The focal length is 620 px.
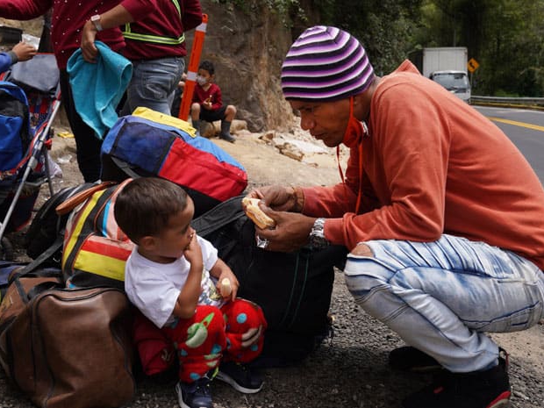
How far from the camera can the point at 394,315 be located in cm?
226

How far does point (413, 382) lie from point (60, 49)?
2836 millimetres

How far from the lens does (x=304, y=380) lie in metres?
2.69

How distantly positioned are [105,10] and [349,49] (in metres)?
2.03

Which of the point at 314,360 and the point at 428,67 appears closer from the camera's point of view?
the point at 314,360

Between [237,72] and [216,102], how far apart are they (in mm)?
1624

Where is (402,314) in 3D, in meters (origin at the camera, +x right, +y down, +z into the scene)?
(0.47, 0.40, 2.25)

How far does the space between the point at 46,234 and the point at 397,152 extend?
1990mm

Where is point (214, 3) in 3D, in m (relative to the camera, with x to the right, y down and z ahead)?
(-0.96, -3.37, 10.45)

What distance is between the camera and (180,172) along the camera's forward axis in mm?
3190

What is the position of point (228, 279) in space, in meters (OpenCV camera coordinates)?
(-0.18, 0.31, 2.59)

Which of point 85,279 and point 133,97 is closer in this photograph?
point 85,279

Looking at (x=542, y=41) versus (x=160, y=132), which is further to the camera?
(x=542, y=41)

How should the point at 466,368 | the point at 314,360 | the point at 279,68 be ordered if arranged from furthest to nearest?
the point at 279,68 > the point at 314,360 > the point at 466,368

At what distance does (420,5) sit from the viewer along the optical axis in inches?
739

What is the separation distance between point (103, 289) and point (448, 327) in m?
1.31

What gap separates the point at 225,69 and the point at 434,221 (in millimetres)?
9129

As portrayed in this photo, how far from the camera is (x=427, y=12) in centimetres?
5138

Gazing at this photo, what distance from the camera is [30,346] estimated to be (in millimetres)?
2347

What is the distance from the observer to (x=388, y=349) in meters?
3.04

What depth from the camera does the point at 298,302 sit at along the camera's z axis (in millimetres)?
2676

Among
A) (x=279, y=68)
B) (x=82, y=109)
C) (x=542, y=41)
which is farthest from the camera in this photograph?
(x=542, y=41)

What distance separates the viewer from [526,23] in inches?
1843
